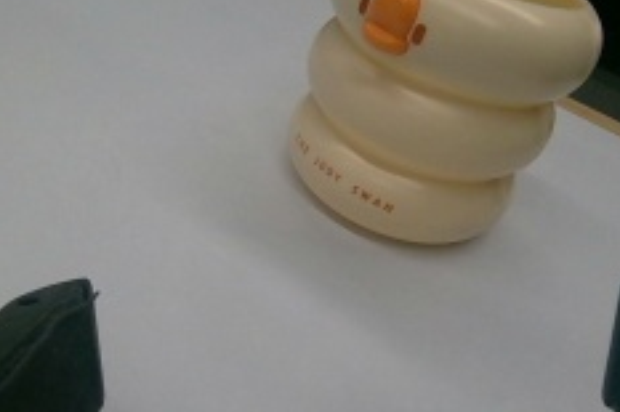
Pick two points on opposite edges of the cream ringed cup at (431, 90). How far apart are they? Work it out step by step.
Physical size ≈ 9.5 cm
Endpoints: (310, 58), (552, 123)
Size in pixels = √((552 − 310)² + (123 − 58)²) = 251 px
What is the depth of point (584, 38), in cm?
19.3
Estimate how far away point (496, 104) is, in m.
0.199
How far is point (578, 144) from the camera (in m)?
0.378
